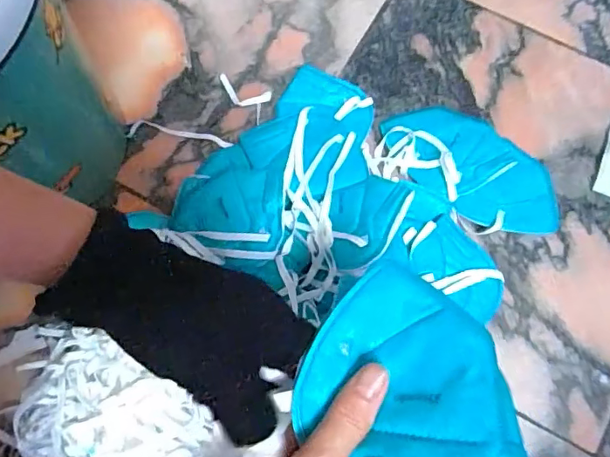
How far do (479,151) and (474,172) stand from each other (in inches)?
1.06

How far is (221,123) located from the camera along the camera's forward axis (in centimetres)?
58.0

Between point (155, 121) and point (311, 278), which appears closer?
point (311, 278)

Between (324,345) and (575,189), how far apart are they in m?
0.403

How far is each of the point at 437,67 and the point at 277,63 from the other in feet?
0.612

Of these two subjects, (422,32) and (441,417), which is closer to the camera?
(441,417)

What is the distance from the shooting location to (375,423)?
0.266m

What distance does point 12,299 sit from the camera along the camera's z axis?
0.528 metres

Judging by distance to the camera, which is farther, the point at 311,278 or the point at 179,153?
the point at 179,153

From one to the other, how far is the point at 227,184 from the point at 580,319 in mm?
382

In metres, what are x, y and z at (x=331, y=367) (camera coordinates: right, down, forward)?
(0.014, 0.076, 0.282)

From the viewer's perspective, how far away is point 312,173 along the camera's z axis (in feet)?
1.711

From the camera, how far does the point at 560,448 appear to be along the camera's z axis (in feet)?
1.600

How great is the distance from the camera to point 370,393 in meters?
0.263

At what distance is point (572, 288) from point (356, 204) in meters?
0.241

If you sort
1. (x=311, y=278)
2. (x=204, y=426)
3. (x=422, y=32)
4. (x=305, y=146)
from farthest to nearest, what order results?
1. (x=422, y=32)
2. (x=305, y=146)
3. (x=311, y=278)
4. (x=204, y=426)

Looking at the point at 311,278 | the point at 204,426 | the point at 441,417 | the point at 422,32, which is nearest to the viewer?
the point at 441,417

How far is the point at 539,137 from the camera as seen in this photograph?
575mm

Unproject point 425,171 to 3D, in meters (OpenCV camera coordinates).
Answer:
(0.126, -0.060, 0.539)

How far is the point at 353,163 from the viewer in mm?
528

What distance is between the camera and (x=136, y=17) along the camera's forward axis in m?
0.618

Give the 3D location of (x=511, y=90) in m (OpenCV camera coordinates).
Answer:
(0.237, -0.159, 0.590)

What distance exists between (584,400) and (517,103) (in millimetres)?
323
